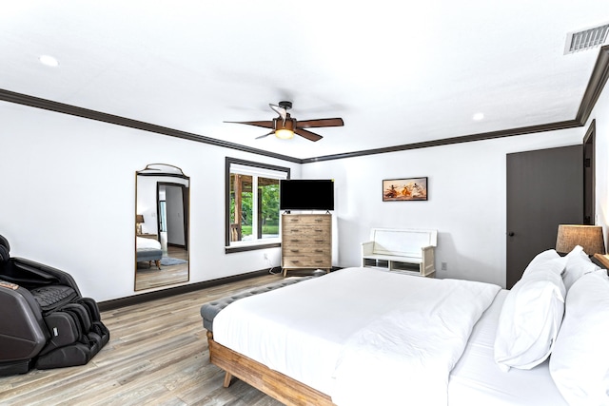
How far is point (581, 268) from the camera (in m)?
1.911
